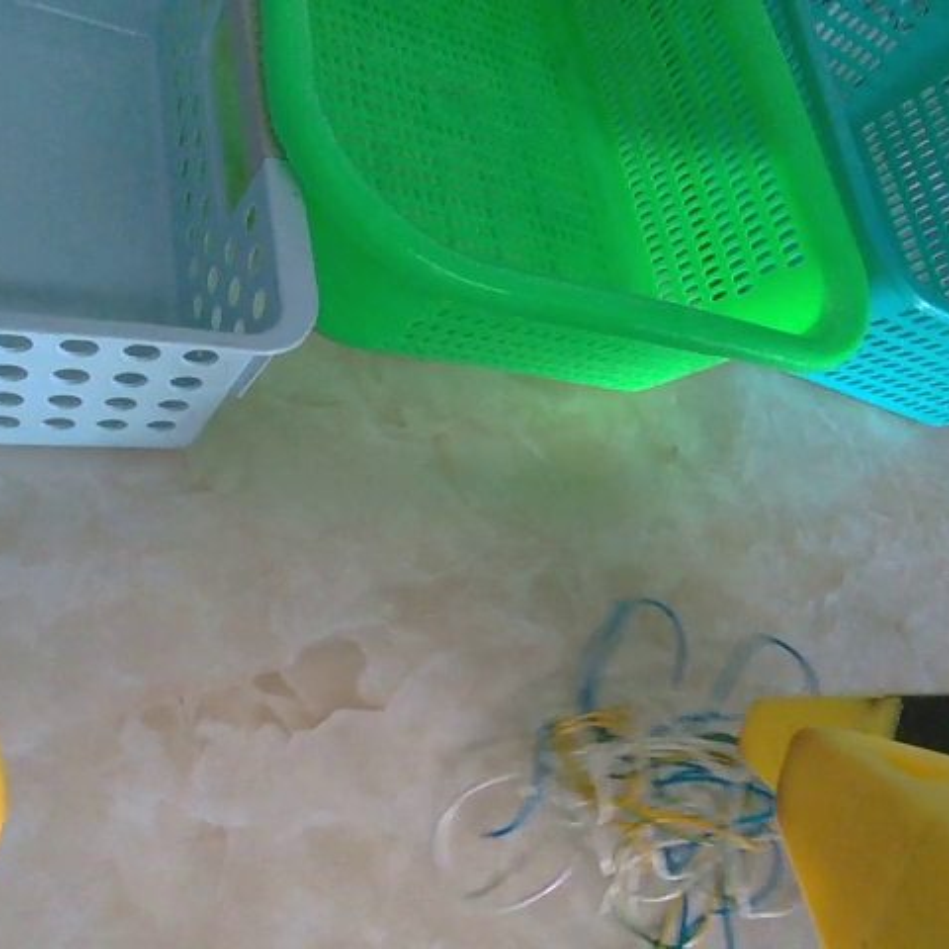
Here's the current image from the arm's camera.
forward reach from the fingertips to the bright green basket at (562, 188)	0.367 m
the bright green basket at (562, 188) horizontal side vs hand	right
